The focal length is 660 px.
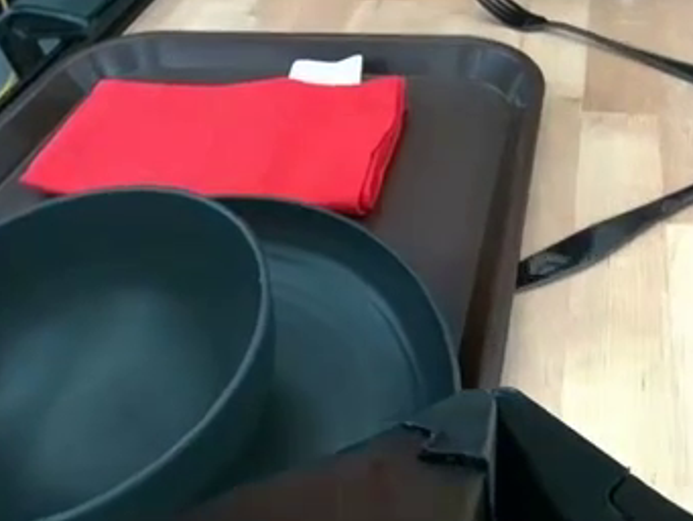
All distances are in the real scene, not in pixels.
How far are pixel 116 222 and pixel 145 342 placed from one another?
52mm

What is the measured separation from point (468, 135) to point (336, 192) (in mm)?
99

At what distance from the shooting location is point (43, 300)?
29.0 centimetres

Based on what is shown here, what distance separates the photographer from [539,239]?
0.345 m

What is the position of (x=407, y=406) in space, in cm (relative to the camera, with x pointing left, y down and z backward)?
(-2.5, 6.0, -26.7)

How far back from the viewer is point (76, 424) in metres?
0.276

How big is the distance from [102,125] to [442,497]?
17.54 inches

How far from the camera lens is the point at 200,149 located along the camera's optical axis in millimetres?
429

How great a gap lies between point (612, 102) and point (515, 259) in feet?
0.572

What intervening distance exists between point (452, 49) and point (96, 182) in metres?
0.247

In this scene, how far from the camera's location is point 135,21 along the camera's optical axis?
0.601 meters

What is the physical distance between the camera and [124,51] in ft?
1.686

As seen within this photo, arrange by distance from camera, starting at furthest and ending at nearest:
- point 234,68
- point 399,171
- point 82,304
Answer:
point 234,68, point 399,171, point 82,304

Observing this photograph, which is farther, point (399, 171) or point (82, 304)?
point (399, 171)

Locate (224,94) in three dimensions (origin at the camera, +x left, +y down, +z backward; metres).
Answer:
(0.081, -0.111, -0.463)

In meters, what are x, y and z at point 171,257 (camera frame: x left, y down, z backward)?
(0.073, -0.001, -0.286)

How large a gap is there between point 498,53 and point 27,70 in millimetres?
386

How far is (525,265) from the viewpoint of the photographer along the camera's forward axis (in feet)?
1.084

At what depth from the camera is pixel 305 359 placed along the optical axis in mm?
297

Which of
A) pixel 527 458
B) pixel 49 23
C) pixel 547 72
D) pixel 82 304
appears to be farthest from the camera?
pixel 49 23

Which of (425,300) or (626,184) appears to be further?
(626,184)

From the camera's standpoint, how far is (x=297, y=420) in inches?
10.95

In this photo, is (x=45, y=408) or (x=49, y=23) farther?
(x=49, y=23)
